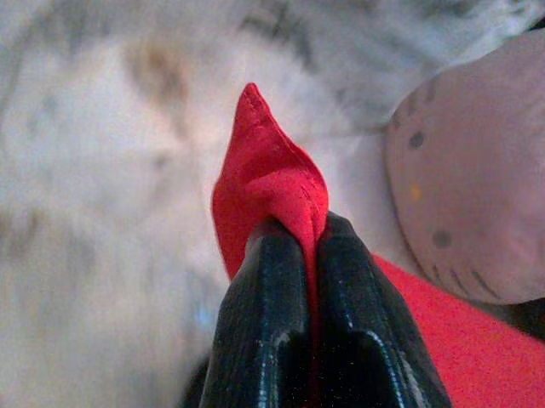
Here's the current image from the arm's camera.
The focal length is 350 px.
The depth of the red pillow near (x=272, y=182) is 87 mm.
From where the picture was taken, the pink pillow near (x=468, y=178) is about 566 mm away.
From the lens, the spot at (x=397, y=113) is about 766 mm away.
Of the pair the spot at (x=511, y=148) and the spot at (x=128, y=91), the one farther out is the spot at (x=128, y=91).
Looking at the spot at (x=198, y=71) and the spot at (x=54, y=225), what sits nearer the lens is the spot at (x=54, y=225).
